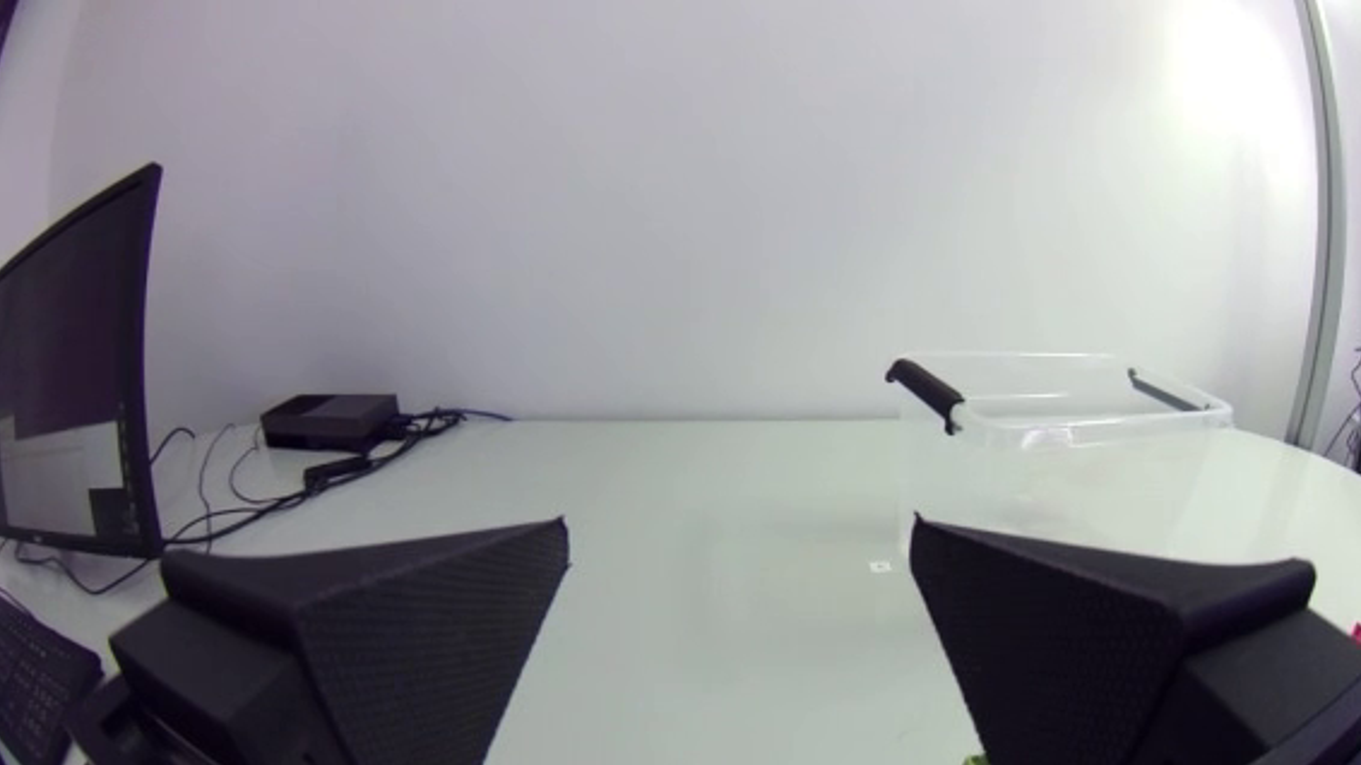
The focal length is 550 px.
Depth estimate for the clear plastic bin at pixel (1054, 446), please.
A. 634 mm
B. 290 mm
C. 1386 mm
B
